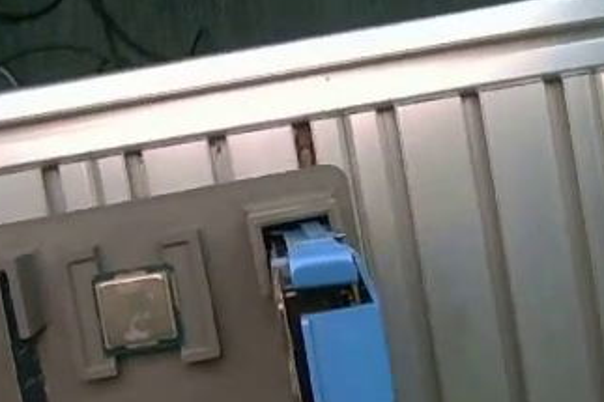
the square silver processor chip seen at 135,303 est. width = 3 cm.
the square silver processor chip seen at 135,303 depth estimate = 33 cm.
